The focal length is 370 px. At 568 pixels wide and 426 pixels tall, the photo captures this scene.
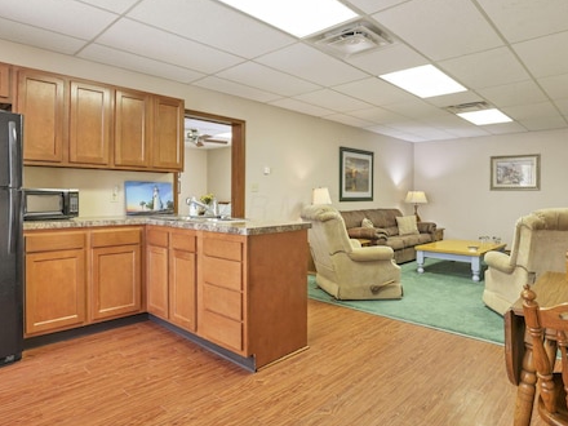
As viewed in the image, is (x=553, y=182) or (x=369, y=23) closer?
(x=369, y=23)

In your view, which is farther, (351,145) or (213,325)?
(351,145)

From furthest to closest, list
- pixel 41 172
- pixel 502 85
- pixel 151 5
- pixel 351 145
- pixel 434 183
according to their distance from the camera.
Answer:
pixel 434 183 → pixel 351 145 → pixel 502 85 → pixel 41 172 → pixel 151 5

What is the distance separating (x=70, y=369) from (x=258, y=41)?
9.45ft

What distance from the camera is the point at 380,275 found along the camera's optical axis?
4329mm

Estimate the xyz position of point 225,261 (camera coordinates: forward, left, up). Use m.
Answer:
(2.63, 0.42, -0.34)

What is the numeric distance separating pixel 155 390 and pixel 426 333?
2.30 metres

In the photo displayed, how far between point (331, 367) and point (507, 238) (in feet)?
21.0

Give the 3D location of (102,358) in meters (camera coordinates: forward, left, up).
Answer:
(2.71, 1.35, -1.08)

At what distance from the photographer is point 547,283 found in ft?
6.40

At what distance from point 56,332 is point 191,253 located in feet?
4.29

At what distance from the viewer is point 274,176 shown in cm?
536

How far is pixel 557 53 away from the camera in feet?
11.3

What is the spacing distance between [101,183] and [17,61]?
4.10 ft

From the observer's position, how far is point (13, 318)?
254 cm

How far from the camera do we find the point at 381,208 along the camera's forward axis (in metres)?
7.81

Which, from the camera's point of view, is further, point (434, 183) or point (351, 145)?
point (434, 183)

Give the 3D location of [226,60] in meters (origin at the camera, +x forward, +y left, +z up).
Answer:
(3.48, 0.55, 1.45)

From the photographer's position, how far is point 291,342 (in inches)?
113

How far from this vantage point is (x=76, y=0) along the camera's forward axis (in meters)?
2.38

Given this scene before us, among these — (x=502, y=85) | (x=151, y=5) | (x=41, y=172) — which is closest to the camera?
(x=151, y=5)

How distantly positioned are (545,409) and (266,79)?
3646mm

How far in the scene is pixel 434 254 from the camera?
225 inches
